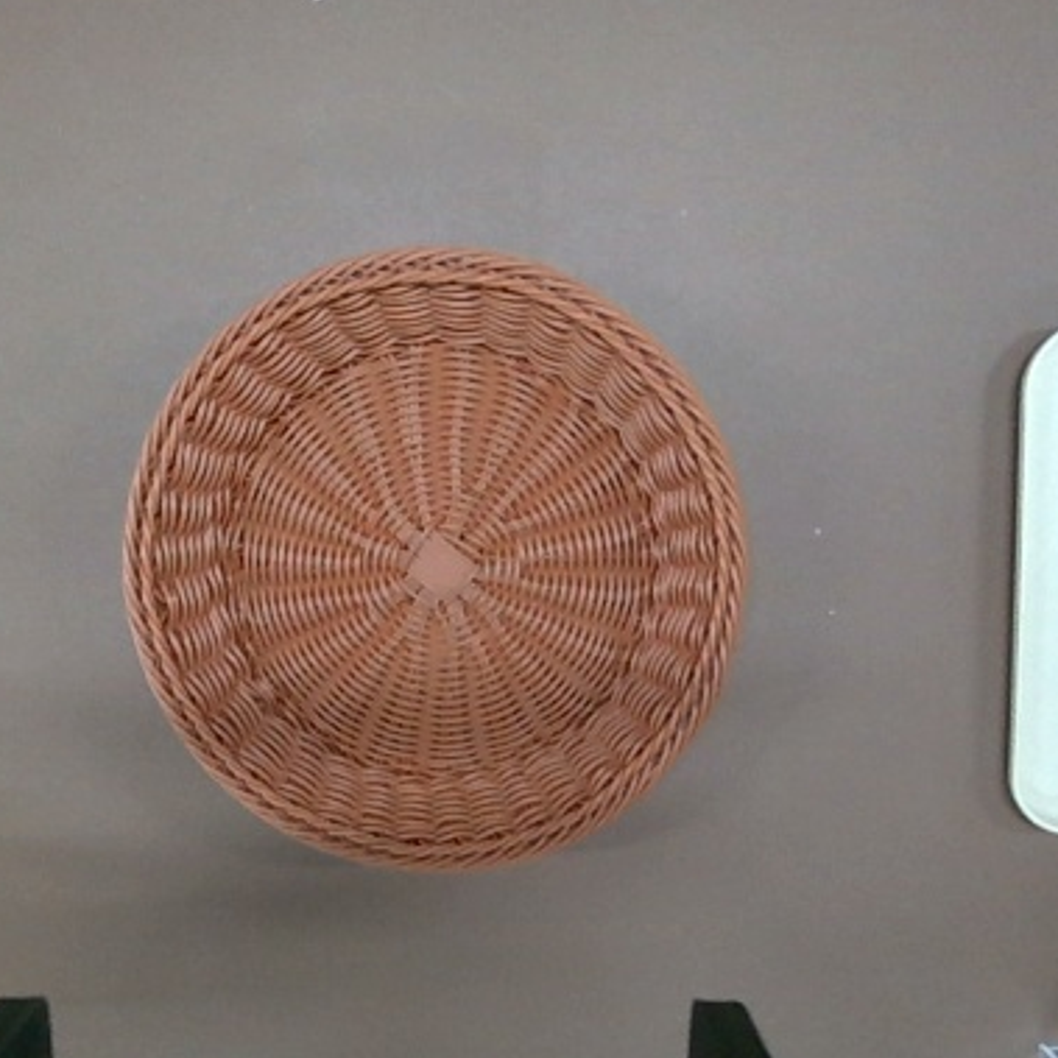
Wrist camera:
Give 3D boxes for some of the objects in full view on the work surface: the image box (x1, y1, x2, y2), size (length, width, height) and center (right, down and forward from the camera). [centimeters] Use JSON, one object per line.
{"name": "round wicker basket", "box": [126, 248, 748, 868], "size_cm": [28.1, 28.0, 5.5], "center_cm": [-4.6, 1.9, 53.5]}

